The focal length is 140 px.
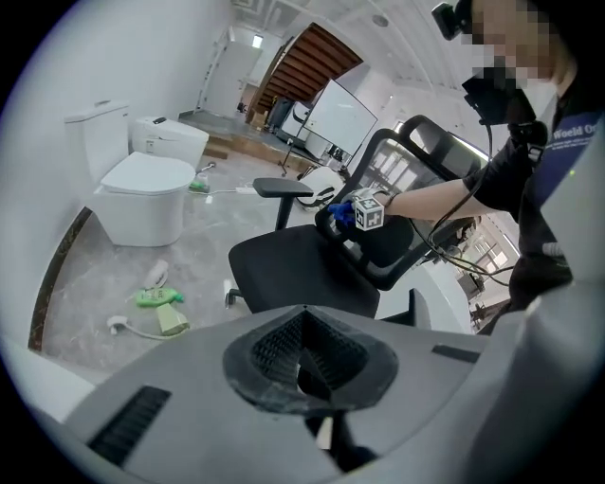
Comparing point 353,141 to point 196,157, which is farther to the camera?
point 353,141

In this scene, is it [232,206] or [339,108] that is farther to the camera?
[339,108]

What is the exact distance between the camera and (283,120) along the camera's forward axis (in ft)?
10.235

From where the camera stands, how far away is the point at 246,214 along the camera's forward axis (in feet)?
3.955

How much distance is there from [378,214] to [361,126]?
274.2 centimetres

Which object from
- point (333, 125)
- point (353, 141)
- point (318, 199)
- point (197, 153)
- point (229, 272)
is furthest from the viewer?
point (353, 141)

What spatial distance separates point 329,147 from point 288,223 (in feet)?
7.840

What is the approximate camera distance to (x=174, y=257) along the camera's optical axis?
67.7 centimetres

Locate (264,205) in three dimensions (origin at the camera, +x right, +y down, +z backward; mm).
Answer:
(-396, -380, -1426)

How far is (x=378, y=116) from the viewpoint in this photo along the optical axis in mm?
2223

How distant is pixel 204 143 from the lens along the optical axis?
0.987m

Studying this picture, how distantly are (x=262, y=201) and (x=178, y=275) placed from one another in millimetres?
1057

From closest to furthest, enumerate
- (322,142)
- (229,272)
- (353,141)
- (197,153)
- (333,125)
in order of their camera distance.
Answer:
(229,272), (197,153), (333,125), (353,141), (322,142)

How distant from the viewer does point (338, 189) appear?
5.279ft

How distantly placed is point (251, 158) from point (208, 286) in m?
2.217

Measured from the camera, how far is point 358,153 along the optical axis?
2813mm

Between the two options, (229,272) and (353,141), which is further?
(353,141)

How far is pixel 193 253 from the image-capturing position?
76.2cm

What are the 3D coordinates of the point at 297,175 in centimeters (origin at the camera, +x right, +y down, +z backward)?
(-9.8, -123.5, -251.9)

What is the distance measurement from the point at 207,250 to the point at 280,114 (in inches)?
161.06

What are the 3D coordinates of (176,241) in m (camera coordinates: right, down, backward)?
(-0.794, -0.001, -0.744)

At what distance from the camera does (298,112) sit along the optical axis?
251.1 centimetres

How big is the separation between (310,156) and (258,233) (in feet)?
8.156
